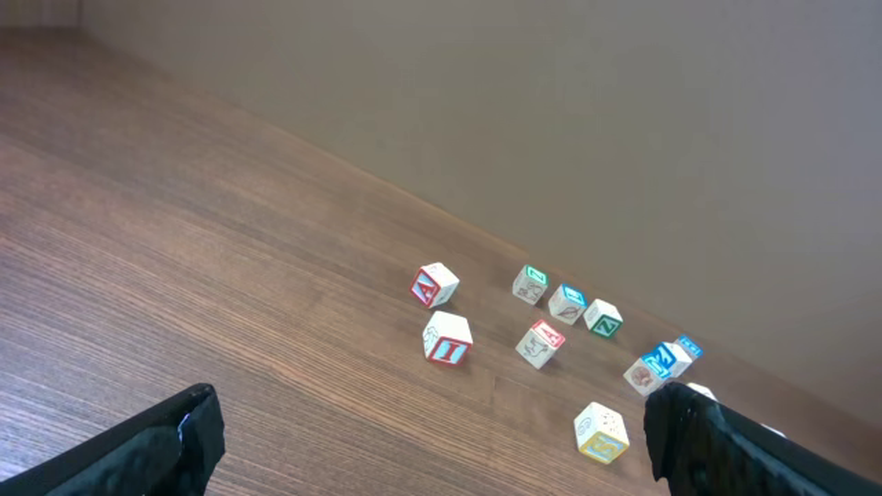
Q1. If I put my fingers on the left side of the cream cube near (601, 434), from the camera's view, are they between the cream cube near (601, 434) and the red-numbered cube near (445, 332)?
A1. yes

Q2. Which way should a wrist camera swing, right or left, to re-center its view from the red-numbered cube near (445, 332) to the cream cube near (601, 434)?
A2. right

